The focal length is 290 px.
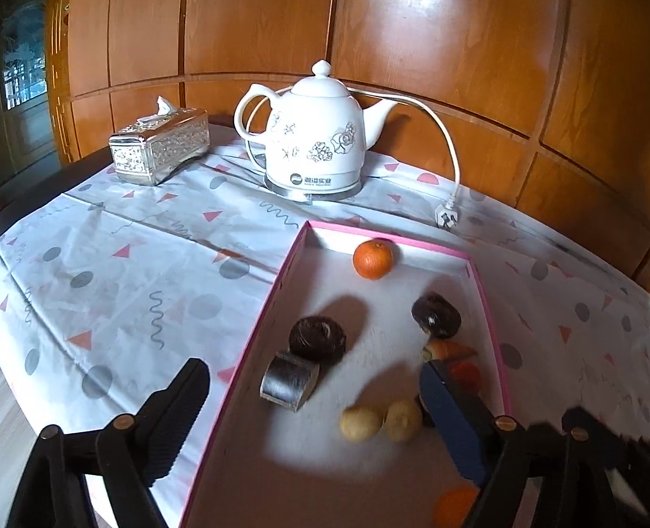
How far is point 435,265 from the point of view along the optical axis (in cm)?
30.3

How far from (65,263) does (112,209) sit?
0.13 meters

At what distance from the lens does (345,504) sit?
129mm

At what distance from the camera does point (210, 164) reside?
1.590 feet

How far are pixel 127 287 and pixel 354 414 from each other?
0.24 m

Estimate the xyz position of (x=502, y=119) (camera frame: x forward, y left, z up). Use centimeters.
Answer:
(38.2, -29.8, 24.5)

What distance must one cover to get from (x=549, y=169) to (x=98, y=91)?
1261mm

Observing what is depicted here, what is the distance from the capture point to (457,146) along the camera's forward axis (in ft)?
1.45

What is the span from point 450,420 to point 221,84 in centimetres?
69.5

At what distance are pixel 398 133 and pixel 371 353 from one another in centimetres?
40.4

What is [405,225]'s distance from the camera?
35.4cm

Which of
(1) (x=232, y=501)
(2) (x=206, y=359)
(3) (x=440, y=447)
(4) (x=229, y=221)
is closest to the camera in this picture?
(1) (x=232, y=501)

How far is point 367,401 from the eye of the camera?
18.6 cm

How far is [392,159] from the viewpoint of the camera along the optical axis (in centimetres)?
47.8

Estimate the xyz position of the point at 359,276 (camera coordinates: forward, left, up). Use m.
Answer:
(0.288, -0.034, -0.012)

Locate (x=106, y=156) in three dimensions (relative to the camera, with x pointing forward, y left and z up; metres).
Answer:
(0.532, 0.525, 0.271)

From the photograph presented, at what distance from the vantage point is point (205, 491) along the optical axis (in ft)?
0.38

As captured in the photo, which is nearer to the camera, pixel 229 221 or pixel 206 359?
pixel 206 359

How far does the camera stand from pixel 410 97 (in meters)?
0.43

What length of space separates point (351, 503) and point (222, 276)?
22.4 centimetres

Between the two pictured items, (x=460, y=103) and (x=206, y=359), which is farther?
(x=460, y=103)

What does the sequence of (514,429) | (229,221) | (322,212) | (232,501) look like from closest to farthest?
1. (514,429)
2. (232,501)
3. (229,221)
4. (322,212)

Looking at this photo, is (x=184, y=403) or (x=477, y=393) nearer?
(x=184, y=403)
